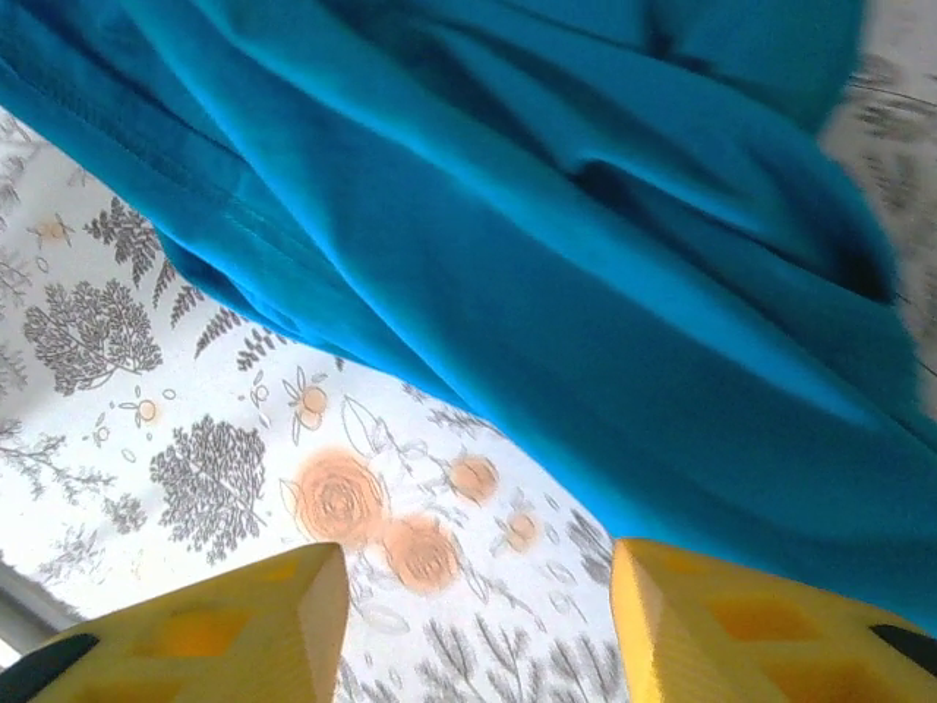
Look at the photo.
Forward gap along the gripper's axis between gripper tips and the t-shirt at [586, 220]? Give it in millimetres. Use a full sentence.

The forward offset of the t-shirt at [586, 220] from the gripper's fingertips along the tool axis is 76 millimetres.

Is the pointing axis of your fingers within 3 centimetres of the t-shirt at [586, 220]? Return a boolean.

false

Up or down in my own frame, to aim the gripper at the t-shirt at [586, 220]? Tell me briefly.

It's up in the gripper's frame.

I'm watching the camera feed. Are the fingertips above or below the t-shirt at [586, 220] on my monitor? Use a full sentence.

In the picture, the fingertips are below the t-shirt at [586, 220].

